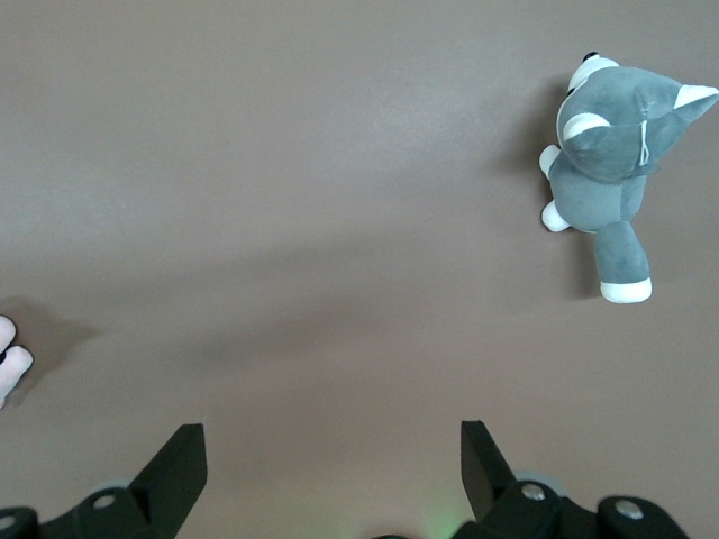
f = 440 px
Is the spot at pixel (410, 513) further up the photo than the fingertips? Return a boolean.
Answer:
False.
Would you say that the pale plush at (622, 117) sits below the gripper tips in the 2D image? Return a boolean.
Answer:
False.
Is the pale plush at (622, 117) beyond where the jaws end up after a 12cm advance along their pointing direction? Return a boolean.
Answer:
True
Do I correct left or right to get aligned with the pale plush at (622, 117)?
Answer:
Right.
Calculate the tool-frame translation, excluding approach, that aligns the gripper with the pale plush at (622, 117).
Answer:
Right by 26.4cm and up by 17.8cm.
